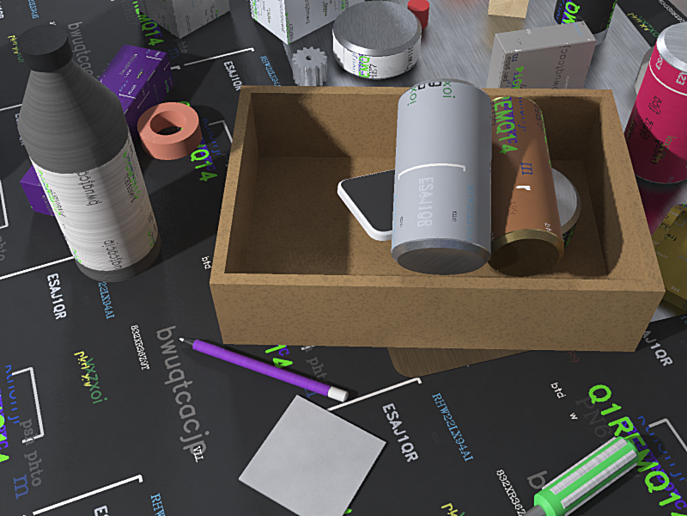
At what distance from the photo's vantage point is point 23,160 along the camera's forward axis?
2.356 feet

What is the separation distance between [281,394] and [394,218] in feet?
0.486

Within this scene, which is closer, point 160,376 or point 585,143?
point 160,376

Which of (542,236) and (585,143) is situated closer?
(542,236)

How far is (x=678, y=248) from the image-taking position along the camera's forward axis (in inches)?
25.39

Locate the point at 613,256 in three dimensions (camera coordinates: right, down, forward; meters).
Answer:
(0.204, -0.001, 0.614)

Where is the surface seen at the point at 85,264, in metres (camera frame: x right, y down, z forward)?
(-0.198, 0.005, 0.623)

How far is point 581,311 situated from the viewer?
55.2 centimetres

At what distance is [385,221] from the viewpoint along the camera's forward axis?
0.574 meters

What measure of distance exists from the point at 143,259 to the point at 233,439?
0.547 ft

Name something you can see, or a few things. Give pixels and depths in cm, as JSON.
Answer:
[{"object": "gear", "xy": [309, 67], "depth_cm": 75.6}, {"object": "tile", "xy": [313, 461], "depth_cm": 53.9}]

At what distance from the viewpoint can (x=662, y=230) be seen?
0.645m

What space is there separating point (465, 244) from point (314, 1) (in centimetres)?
39.1

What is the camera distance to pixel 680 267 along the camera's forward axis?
2.078ft

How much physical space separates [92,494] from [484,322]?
0.286m

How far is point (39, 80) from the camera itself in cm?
50.6

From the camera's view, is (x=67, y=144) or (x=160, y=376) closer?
(x=67, y=144)

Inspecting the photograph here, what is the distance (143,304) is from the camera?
62.2cm
